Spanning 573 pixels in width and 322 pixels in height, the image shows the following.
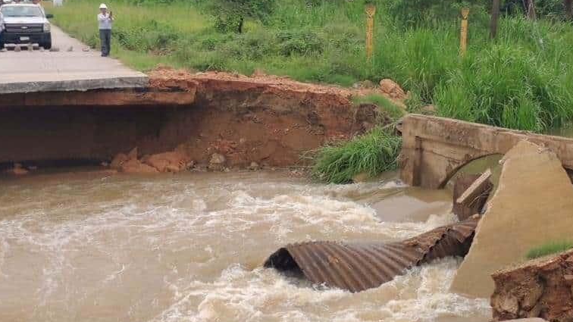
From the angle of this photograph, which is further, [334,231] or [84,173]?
[84,173]

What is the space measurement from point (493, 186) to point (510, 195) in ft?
6.14

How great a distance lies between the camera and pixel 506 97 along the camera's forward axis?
13.5 m

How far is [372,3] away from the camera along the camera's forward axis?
28881mm

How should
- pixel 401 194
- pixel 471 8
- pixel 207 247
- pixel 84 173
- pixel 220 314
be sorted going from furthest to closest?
pixel 471 8 > pixel 84 173 > pixel 401 194 > pixel 207 247 > pixel 220 314

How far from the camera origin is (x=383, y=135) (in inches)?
540

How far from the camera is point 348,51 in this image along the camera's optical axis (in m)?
18.4

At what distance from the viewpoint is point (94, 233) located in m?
10.7

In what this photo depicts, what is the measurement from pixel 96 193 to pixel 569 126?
8471 mm

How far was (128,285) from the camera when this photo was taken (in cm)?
834

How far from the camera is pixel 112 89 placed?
50.4ft

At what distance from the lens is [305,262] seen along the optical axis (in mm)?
7886

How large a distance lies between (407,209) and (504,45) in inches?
262

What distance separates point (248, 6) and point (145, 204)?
12816 millimetres

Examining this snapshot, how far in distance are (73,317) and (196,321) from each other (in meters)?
1.30

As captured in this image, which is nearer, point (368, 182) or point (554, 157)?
point (554, 157)

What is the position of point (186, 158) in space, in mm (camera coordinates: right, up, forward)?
(-2048, 41, 16049)

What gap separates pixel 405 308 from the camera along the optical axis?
6.95 m

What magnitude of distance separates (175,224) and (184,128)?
559 centimetres

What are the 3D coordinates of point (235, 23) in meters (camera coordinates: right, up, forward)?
(-1.54, 4.22, 23.97)

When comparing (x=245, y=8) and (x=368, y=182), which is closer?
(x=368, y=182)

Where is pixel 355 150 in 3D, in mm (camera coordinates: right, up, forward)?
(1209, 187, 13471)

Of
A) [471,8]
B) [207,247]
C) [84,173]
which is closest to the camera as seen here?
[207,247]
